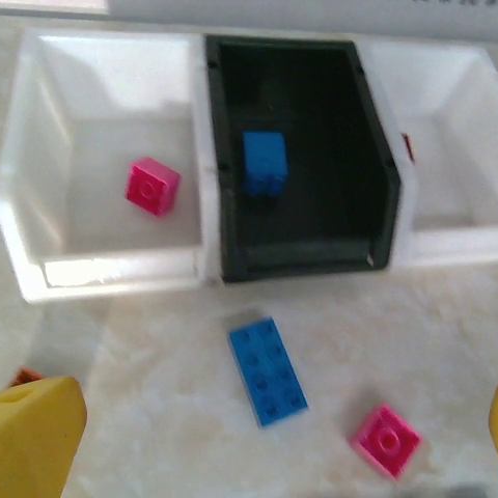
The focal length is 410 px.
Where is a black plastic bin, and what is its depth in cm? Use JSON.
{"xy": [301, 88], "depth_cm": 34.9}
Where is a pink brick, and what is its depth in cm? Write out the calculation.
Pixel: (153, 187)
Opposite edges: (129, 173), (174, 198)
Apparent size = sqrt((174 - 129)**2 + (198 - 173)**2) = 51 px
Real size ~ 3.6 cm
Distance = focal length * real size / apparent size = 410 * 3.6 / 51 = 28.9 cm
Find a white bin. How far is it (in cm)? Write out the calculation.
Pixel: (478, 181)
Opposite edges: (444, 45), (477, 262)
Apparent size = sqrt((477 - 444)**2 + (262 - 45)**2) = 219 px
Real size ~ 18.6 cm
Distance = focal length * real size / apparent size = 410 * 18.6 / 219 = 34.8 cm
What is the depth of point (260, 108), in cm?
36.3
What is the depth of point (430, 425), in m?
0.282
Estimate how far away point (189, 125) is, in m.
0.361
